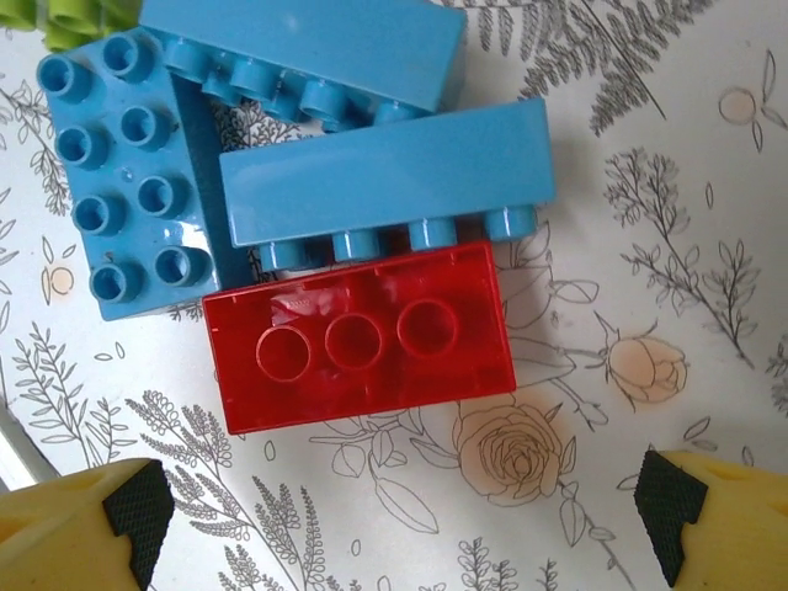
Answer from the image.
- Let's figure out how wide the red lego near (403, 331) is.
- 3.1 cm
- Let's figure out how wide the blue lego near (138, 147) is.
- 3.5 cm
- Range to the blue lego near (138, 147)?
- 10.5 cm
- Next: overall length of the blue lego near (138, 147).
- 6.1 cm
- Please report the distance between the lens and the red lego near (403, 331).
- 10.1 cm
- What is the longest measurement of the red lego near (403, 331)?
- 6.2 cm
